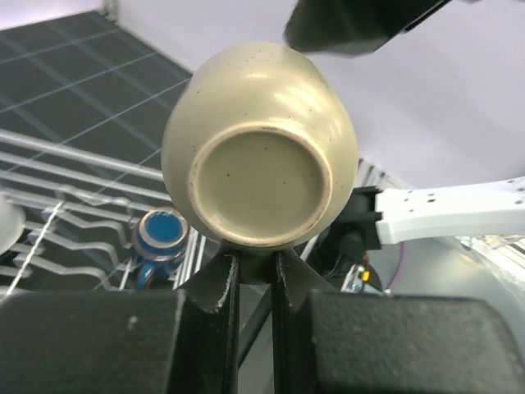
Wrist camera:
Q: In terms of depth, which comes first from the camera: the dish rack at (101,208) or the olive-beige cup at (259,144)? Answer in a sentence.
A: Looking at the dish rack at (101,208) and the olive-beige cup at (259,144), the camera sits closer to the olive-beige cup.
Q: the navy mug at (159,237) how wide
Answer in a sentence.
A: From the image, the width of the navy mug at (159,237) is estimated at 5.7 cm.
